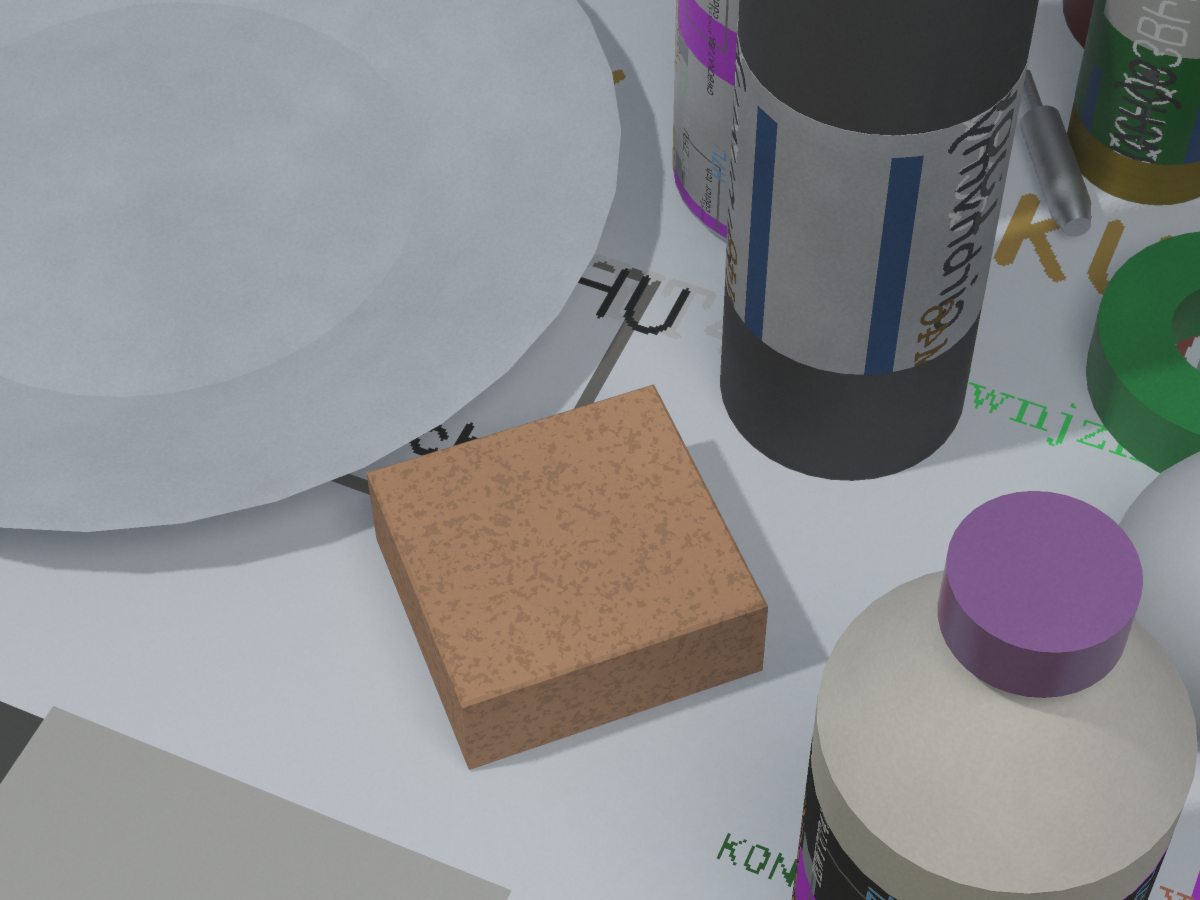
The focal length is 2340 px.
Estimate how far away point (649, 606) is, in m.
0.501
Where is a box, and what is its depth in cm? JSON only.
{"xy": [566, 574], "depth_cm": 50.6}
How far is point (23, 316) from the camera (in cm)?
58.2
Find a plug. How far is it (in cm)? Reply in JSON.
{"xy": [1055, 163], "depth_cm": 60.2}
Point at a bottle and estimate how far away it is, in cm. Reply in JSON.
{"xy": [1000, 724], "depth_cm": 36.6}
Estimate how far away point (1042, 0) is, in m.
0.655
